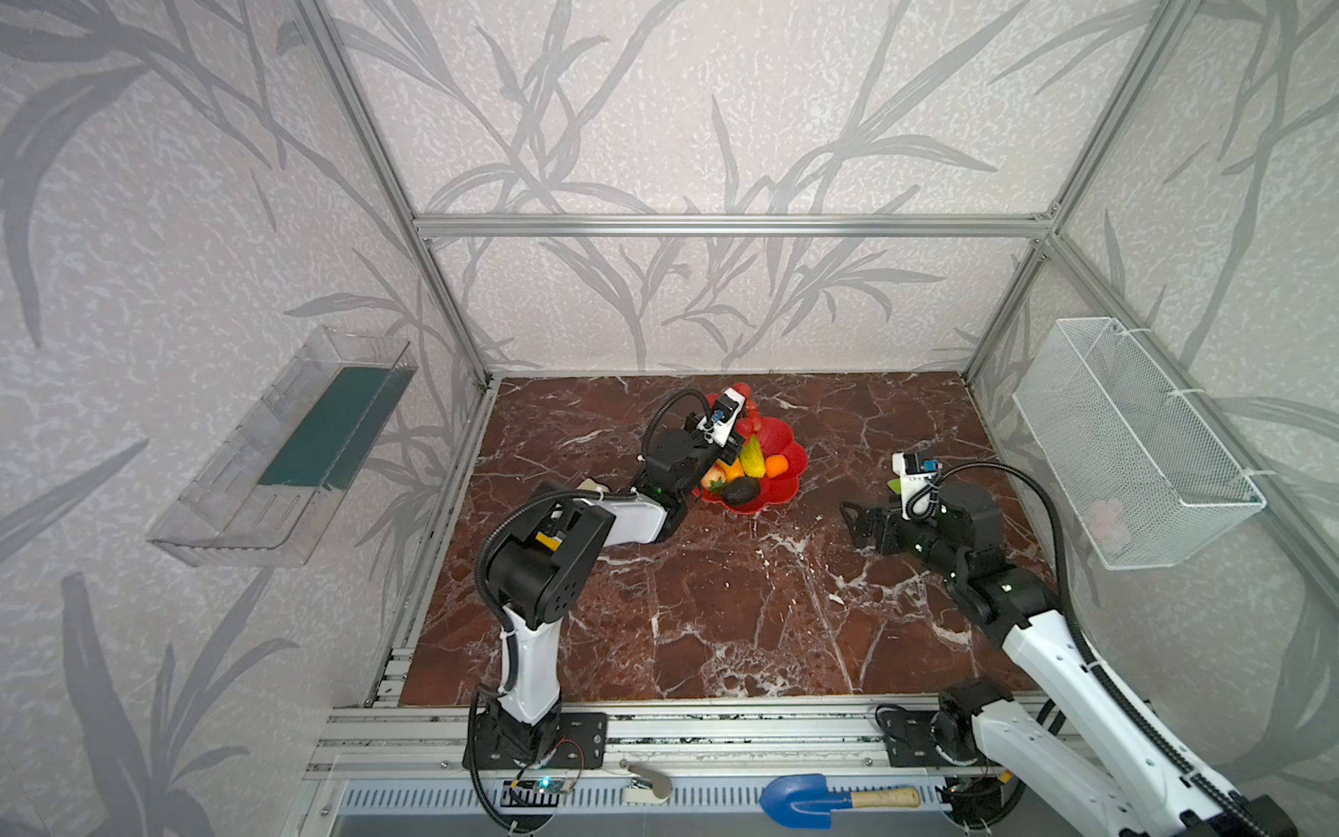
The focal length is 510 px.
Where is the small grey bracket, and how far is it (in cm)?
(644, 785), 71.7 cm
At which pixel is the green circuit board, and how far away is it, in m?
(546, 792), 0.728 m
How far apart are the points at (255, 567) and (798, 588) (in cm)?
79.0
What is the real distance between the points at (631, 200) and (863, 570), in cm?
79.8
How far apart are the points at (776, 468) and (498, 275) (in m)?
0.69
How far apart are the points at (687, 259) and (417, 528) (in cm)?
76.1
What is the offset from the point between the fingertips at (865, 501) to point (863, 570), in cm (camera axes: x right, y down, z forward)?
3.6, 14.5, 12.4
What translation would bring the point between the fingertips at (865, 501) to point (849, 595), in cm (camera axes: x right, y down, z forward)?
0.1, 17.9, 9.4
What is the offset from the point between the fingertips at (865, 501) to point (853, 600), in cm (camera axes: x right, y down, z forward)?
0.8, 18.8, 9.2
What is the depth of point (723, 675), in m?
0.82
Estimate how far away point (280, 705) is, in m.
0.69
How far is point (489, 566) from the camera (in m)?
0.53
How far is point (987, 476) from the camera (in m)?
1.06
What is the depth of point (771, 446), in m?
1.09
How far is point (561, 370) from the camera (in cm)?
127.1
